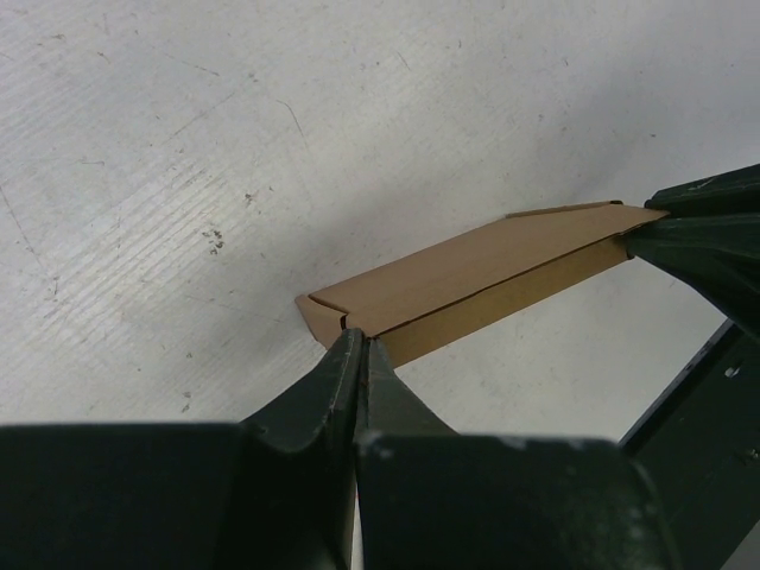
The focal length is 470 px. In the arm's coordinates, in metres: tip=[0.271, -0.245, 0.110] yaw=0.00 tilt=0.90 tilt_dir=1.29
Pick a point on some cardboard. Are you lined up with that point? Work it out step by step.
Cardboard: at (444, 291)
Where the gripper would land if lowered vertically: (324, 324)
Offset right in the picture ≈ 0.035 m
Offset up in the picture ≈ 0.016 m
Picture right, in the arm's axes = (cos(yaw), sin(yaw)) = (cos(0.00), sin(0.00)) = (1.000, 0.000)
Picture up, in the arm's axes = (-sin(yaw), cos(yaw)) = (0.000, 1.000)
Move = offset right * picture right + offset up * picture up = 0.035 * (1.000, 0.000) + 0.016 * (0.000, 1.000) = (0.035, 0.016) m
Goal = tip + move = (0.271, -0.245) + (0.035, 0.016) = (0.306, -0.229) m
Length of the move = sqrt(0.035^2 + 0.016^2) = 0.038 m
Lined up (within 0.02 m)? 0.038 >= 0.02, so no
